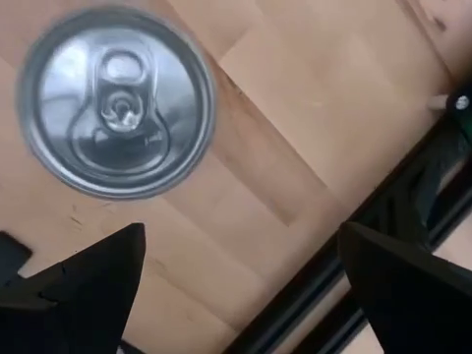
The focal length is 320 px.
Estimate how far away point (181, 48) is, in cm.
20.2
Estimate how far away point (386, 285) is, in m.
0.08
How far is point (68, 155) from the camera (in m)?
0.20
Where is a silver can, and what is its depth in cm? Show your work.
Location: (116, 106)
Endpoints: (26, 58), (206, 148)
Apparent span = √((206 − 26)² + (148 − 58)²) = 201 px
Physical span ≈ 12.0 cm
Depth = focal length × physical span ÷ apparent span = 320 × 12.0 ÷ 201 = 19.1 cm
